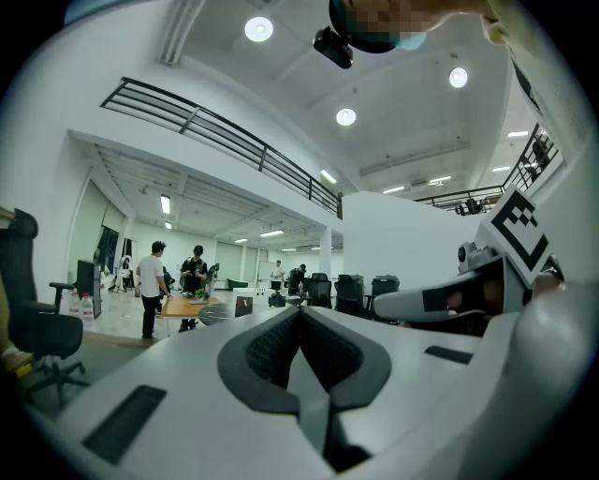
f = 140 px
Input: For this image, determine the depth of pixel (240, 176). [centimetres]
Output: 216.2
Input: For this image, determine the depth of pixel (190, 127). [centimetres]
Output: 161.6
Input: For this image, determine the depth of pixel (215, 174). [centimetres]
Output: 184.7
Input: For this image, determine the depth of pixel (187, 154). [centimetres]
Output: 151.4
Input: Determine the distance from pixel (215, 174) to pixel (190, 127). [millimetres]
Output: 1064
